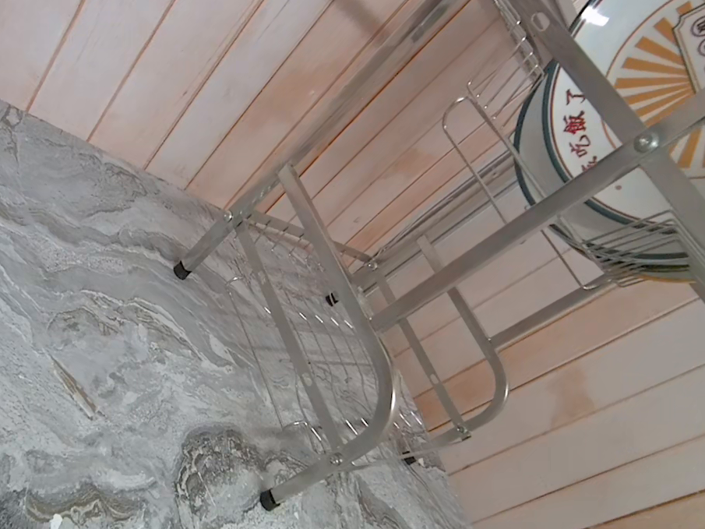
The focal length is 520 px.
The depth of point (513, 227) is 0.376 meters.
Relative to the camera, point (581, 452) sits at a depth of 0.785 meters.
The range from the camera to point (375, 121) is 0.730 meters.
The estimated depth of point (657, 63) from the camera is 0.505 meters.
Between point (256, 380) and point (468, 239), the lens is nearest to point (256, 380).
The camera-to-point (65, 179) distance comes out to 0.446 meters.
